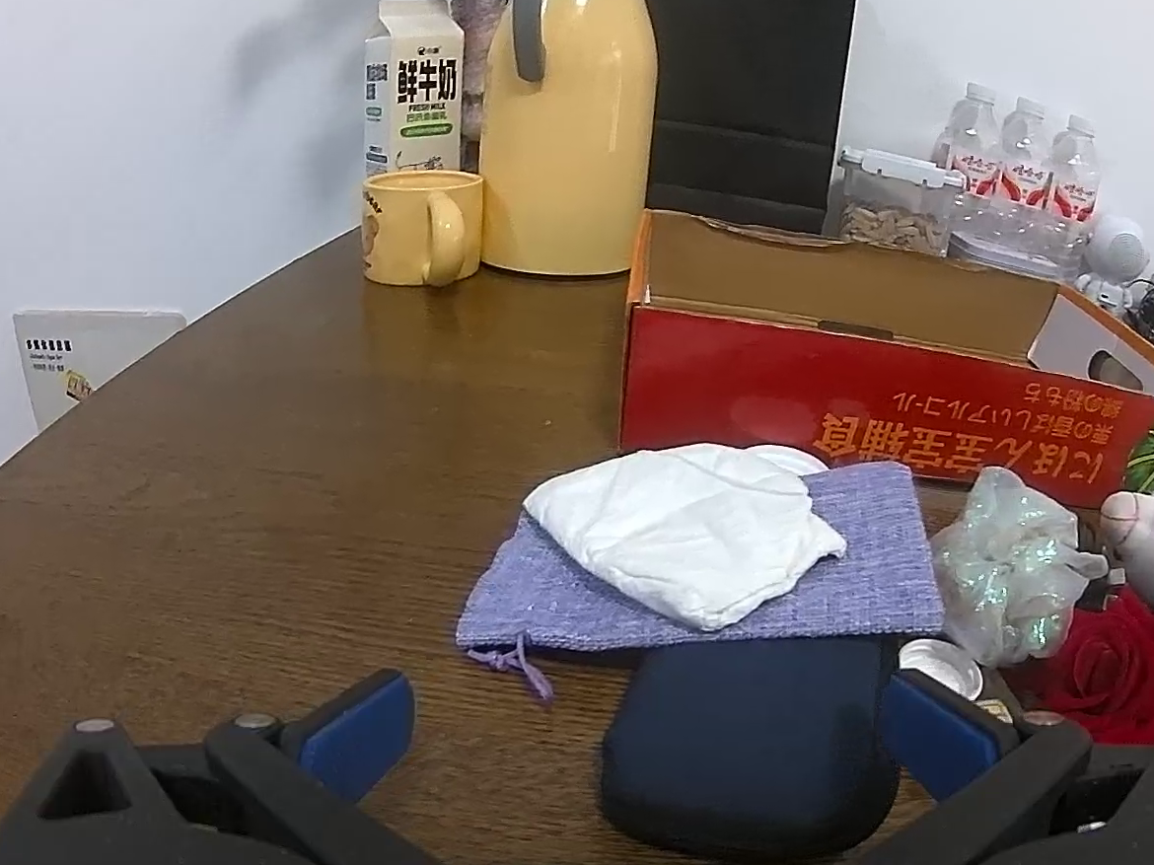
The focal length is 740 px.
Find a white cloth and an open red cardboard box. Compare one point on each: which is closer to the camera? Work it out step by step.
White cloth: pixel (693, 526), depth ≈ 22.3 cm
Open red cardboard box: pixel (909, 418), depth ≈ 31.2 cm
Comparison: 22.3 < 31.2
Answer: white cloth
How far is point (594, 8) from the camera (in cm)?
46.0
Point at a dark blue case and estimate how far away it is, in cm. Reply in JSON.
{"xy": [753, 734], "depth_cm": 16.8}
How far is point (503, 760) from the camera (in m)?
0.188
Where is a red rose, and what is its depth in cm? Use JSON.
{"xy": [1123, 670], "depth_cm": 17.8}
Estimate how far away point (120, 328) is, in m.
0.872
